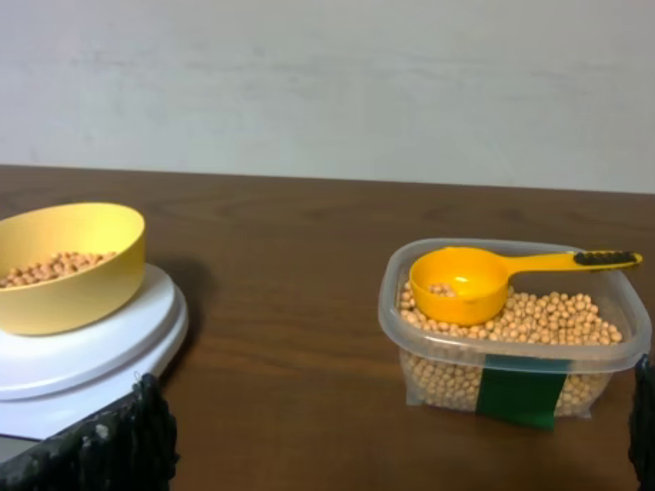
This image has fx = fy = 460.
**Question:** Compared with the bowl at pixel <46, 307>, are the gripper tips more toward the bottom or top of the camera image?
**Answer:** Bottom.

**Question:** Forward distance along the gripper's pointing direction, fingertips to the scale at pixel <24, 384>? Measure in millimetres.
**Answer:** 136mm.

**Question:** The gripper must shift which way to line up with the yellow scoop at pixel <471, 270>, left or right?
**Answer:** Right.

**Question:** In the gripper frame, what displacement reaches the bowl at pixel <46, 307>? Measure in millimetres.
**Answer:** Left by 207mm, down by 72mm, forward by 164mm.

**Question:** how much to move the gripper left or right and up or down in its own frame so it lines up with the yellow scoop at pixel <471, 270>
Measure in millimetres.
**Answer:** Right by 56mm, down by 73mm.

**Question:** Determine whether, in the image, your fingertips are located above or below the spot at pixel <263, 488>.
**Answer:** Above.

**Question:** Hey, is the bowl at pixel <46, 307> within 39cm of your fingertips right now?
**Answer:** Yep.

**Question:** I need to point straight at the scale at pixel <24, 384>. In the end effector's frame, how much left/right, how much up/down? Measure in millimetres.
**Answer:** Left by 212mm, down by 107mm.

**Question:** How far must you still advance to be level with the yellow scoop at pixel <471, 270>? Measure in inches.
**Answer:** 8.6in.

